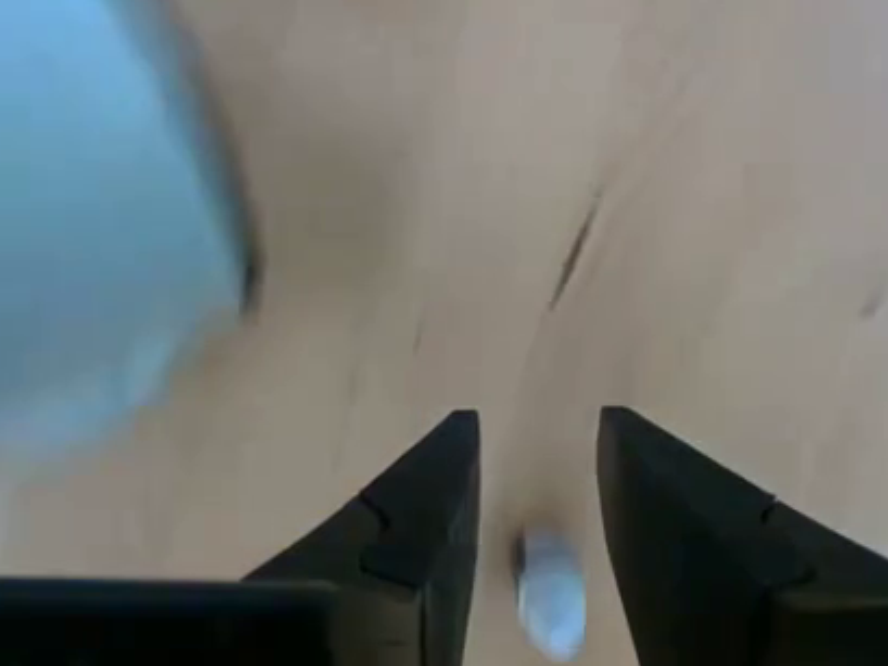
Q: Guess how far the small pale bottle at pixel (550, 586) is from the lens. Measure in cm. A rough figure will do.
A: It's about 22 cm away.
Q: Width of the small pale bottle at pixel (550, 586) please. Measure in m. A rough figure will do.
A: Roughly 0.02 m.
